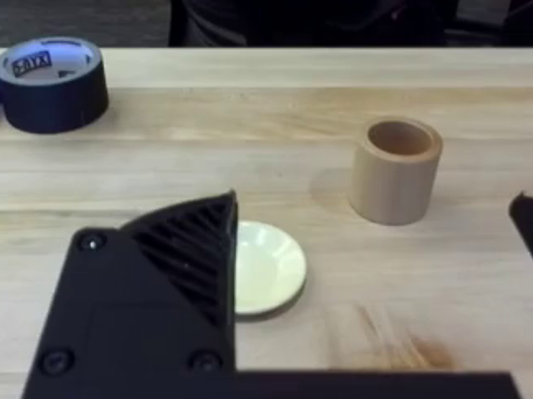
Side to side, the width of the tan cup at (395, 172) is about 56 mm.
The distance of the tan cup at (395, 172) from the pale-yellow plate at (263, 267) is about 109 mm.
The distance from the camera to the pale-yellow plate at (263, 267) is 391 mm.
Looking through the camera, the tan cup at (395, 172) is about 403 mm away.
